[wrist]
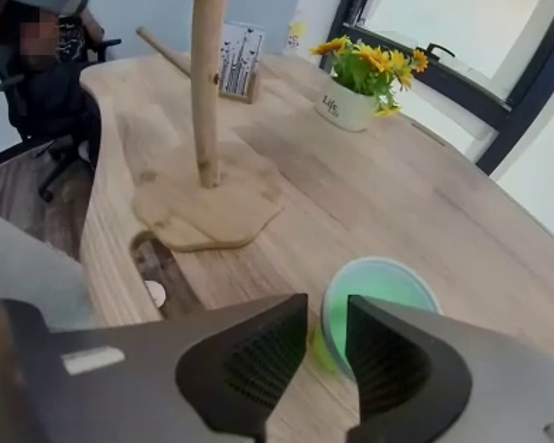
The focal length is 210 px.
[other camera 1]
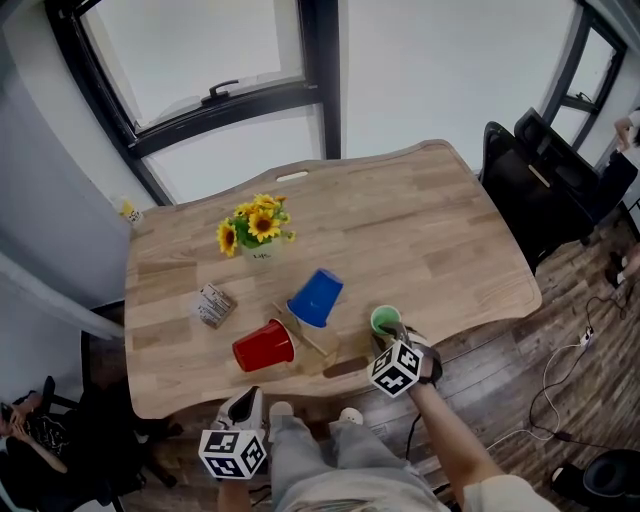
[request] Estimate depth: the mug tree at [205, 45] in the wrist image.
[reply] 4.6 inches
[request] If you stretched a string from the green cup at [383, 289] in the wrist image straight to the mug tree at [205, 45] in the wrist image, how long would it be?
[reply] 7.8 inches
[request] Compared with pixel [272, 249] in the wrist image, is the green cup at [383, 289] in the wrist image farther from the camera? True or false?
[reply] false
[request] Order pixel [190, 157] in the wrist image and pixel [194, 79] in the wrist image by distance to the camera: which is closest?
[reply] pixel [194, 79] in the wrist image
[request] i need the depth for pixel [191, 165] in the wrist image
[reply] 9.7 inches
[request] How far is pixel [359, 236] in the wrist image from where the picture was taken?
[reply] 9.0 inches
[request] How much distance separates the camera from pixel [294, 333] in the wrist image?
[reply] 4.1 inches
